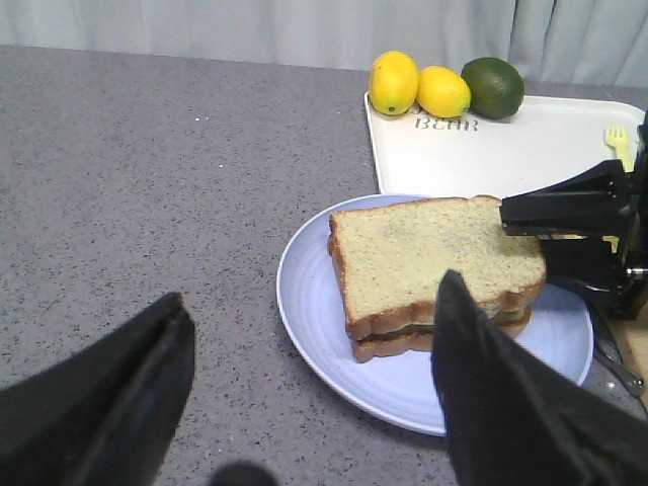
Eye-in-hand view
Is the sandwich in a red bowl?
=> No, it's on a pale, whitish plate.
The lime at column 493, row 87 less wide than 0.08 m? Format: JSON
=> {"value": true}
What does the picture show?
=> A black gripper holds a sandwich on a light-coloured plate, with yellow and dark green fruit by a white tray on a grey speckled surface.
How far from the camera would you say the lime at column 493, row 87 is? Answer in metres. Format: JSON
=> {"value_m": 0.604}
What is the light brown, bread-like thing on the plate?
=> It is a sandwich.
